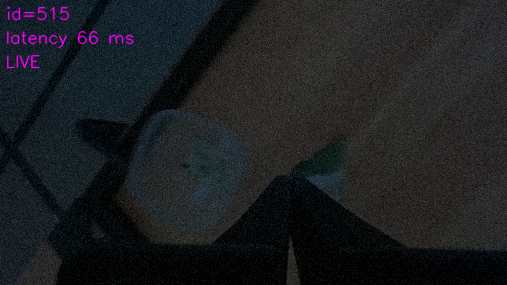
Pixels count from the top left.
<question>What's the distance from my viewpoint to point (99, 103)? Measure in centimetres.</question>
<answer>Looks like 132.9 centimetres.</answer>
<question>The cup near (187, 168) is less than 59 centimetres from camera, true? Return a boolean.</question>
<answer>true</answer>
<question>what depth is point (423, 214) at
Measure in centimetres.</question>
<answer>Approximately 21.4 centimetres.</answer>
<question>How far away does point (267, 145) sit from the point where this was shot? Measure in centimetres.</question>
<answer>25.5 centimetres or so.</answer>
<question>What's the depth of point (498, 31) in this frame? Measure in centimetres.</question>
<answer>The depth is 20.6 centimetres.</answer>
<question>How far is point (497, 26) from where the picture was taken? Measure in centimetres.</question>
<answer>Estimated at 20.7 centimetres.</answer>
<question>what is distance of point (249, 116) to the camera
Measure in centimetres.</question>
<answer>Roughly 26.2 centimetres from the viewpoint.</answer>
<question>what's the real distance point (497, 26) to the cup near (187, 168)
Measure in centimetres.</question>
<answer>My estimate is 27.6 centimetres.</answer>
